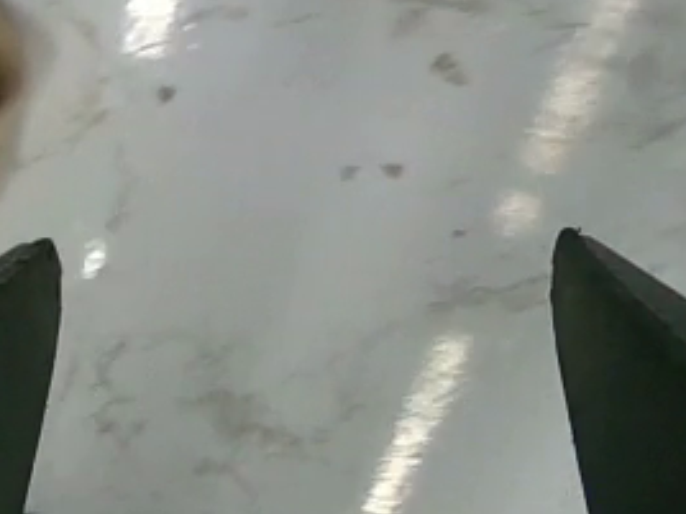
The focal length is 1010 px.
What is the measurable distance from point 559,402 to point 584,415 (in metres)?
0.19

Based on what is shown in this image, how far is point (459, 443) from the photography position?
1.094 feet

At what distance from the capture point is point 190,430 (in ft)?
1.11

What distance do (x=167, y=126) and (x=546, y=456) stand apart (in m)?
0.16

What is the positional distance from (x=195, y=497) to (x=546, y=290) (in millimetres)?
147

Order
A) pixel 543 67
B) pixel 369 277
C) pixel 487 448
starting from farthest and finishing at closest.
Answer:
pixel 487 448 > pixel 369 277 > pixel 543 67

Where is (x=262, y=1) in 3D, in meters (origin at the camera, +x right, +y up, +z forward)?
(-0.020, 0.064, 0.246)

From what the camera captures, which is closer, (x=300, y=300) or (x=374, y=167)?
(x=374, y=167)

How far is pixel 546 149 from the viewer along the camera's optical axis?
266 millimetres

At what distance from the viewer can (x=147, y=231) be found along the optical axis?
0.29m

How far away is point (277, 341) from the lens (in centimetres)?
31.3

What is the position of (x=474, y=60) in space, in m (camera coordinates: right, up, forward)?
(0.033, 0.050, 0.252)

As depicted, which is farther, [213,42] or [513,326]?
[513,326]

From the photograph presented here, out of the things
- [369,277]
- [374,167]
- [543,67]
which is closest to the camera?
[543,67]

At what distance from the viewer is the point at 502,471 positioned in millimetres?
340

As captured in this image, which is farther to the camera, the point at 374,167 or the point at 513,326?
the point at 513,326

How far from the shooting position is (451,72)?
0.835 feet

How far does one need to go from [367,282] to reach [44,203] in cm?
9.6

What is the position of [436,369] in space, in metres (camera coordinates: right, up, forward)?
(0.028, -0.034, 0.316)

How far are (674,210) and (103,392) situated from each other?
18.6 cm

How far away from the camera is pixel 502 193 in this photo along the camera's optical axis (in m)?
0.28

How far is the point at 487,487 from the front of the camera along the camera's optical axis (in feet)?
1.13
